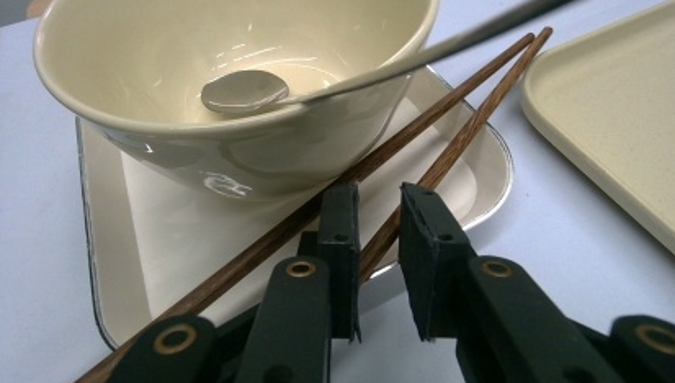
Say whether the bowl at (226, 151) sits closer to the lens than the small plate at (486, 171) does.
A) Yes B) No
A) Yes
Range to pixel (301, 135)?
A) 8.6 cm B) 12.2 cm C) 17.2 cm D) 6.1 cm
A) 8.6 cm
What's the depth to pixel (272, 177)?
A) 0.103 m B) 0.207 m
A) 0.103 m
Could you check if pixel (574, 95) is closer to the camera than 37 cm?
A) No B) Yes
B) Yes
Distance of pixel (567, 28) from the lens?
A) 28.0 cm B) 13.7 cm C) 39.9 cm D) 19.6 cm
D) 19.6 cm
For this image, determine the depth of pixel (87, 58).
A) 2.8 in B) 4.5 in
B) 4.5 in
